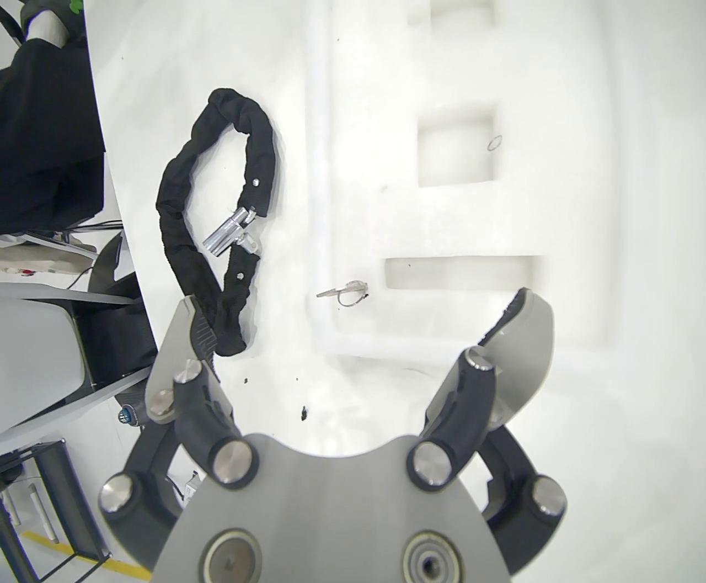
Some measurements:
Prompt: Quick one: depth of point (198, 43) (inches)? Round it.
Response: 10

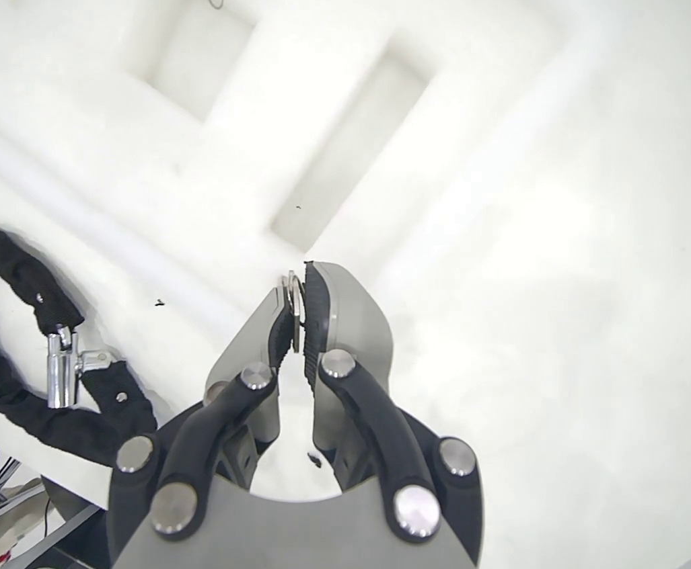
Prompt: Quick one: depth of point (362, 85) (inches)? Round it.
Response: 5

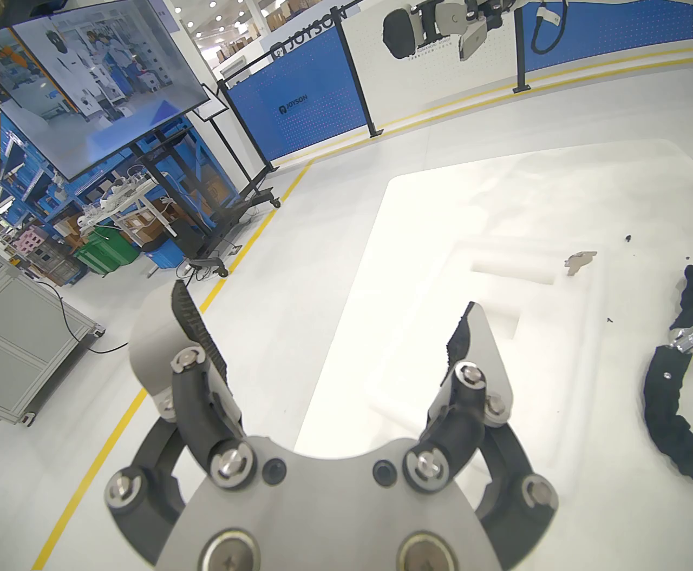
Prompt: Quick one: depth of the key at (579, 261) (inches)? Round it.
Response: 11

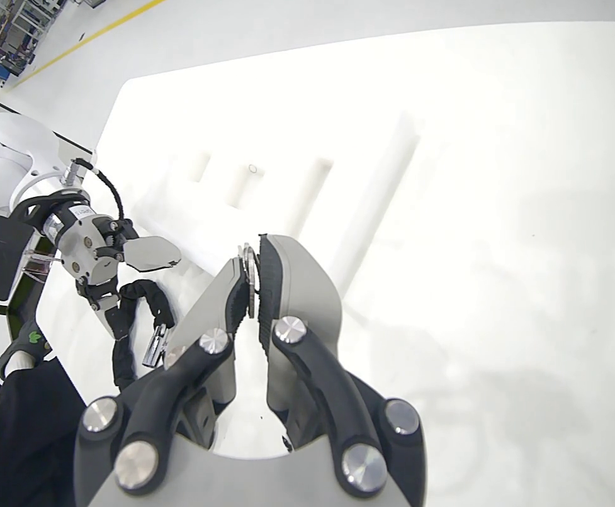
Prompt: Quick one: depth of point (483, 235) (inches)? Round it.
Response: 9

